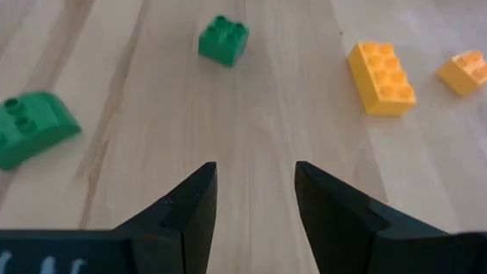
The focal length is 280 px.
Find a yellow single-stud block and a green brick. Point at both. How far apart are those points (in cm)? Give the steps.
Yellow single-stud block: pixel (466, 72), depth ≈ 22.5 cm
Green brick: pixel (17, 127), depth ≈ 14.6 cm
Difference across the image ≈ 30.6 cm
Depth difference = 22.5 − 14.6 = 7.9 cm
Straight-line distance = √(difference across the image² + depth difference²) = √(30.6² + 7.9²) = 31.6 cm
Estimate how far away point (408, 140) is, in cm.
20.2
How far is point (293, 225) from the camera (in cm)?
15.9
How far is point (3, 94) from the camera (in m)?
0.179
